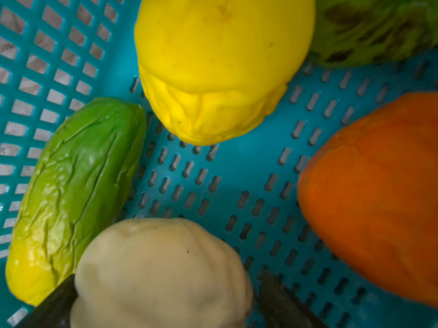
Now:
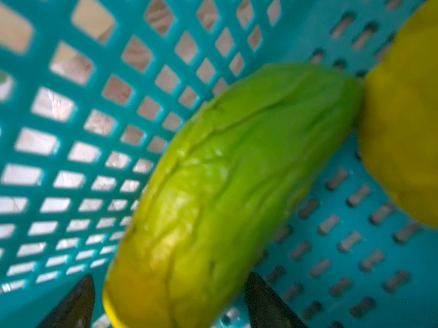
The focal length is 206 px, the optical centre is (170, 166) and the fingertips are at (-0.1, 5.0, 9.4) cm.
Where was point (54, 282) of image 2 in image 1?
out of view
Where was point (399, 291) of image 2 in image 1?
[219, 191]
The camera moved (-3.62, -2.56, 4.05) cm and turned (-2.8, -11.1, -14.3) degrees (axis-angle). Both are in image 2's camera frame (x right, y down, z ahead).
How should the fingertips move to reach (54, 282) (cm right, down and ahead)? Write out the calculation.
Same point in image 1: out of view, so can't triangulate
Depth ≈ 10.0 cm
Right of the camera ≈ -5.6 cm
Down from the camera ≈ 5.3 cm
Offset = (right, down, depth) − fingertips = (-5.6, 5.3, 10.0) − (-0.1, 5.0, 9.4) = (-5.5, 0.3, 0.6) cm
Between the fingers? no
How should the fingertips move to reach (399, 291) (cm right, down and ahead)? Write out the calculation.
Same point in image 1: (219, 191)
Lens distortion: small
Corrected for the turn = (219, 191) rotated by (2.8, 11.1, 14.3) degrees = (256, 199)
Parallax in x = 256 − 399 = -143 px
Pixels from centre = 256 − 170 = 86 px
Depth = (focal length × move right − pixels from centre × move ahead) / parallax = (206 × (-3.62) − 86 × 4.05) / (-143) = (-745.72 − 348.3) / (-143) = -1094.02 / (-143) = 7.7 cm
Right of the camera ≈ 8.6 cm
Down from the camera ≈ 4.4 cm
Offset = (right, down, depth) − fingertips = (8.6, 4.4, 7.7) − (-0.1, 5.0, 9.4) = (8.7, -0.6, -1.7) cm
Between the fingers? no
